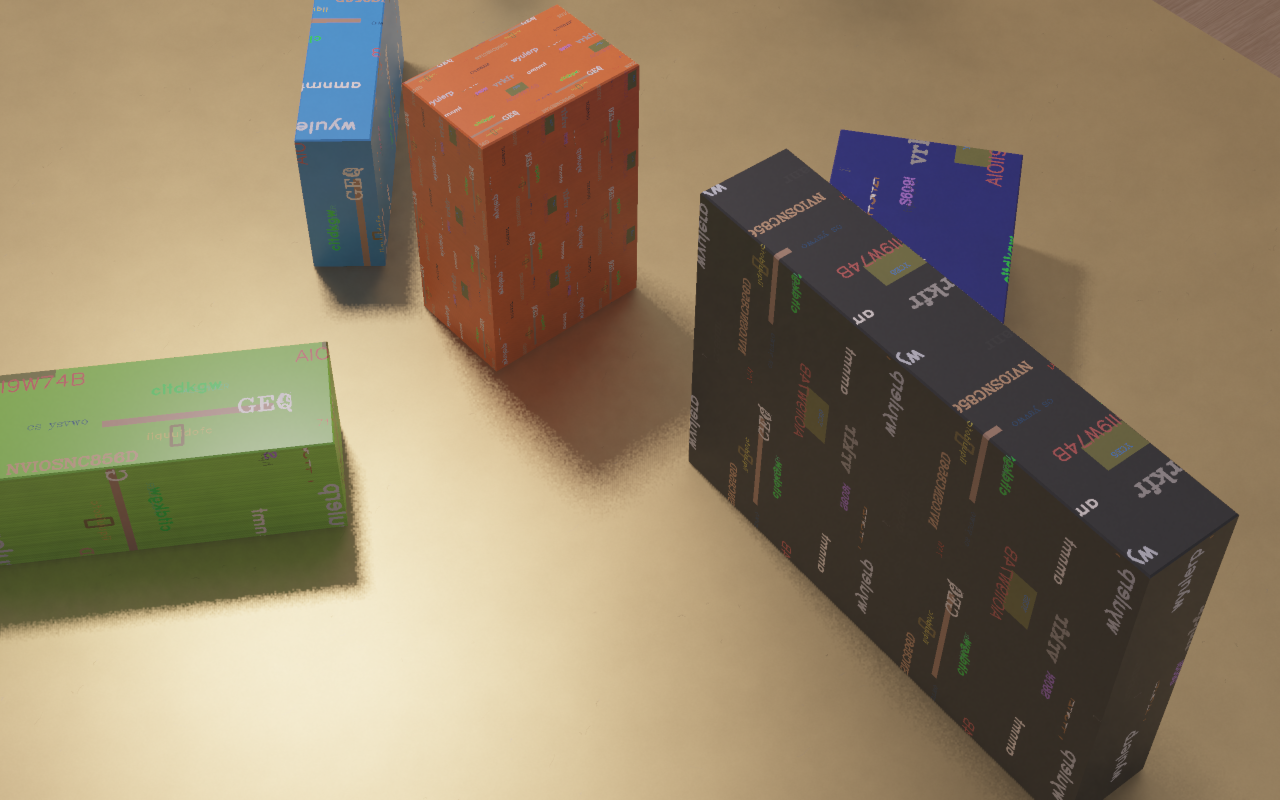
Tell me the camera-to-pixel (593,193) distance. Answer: approx. 1.015 metres
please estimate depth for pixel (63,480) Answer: approx. 0.923 metres
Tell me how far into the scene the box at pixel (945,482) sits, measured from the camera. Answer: approx. 0.819 metres
